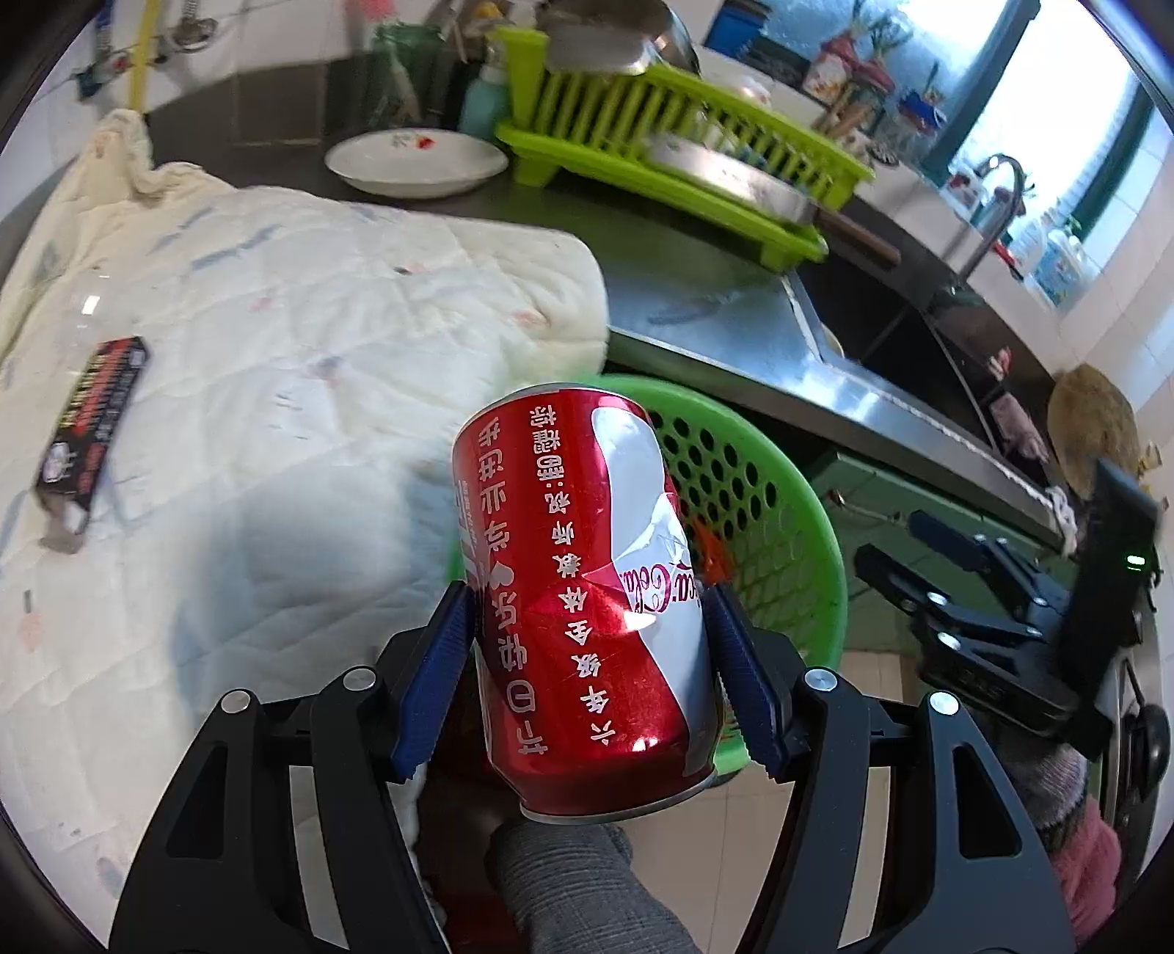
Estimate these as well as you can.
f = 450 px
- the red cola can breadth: 2.0 inches
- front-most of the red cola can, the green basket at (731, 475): the red cola can
